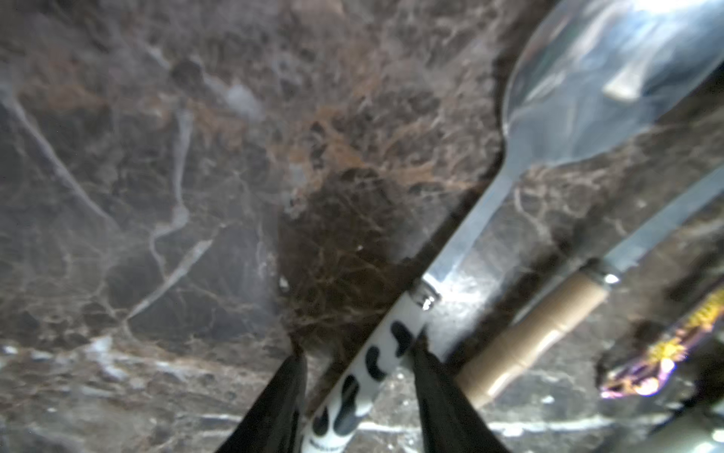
Where along the depth axis is point (157, 294), counting from the camera? 85 mm
What's the camera depth reading for point (589, 102)? 67 mm
Compute the depth of point (66, 375) in camera coordinates. 96 mm
How much distance separates the camera from point (448, 261)? 82 mm
Point (548, 258) farther than point (615, 16) by? 21 mm
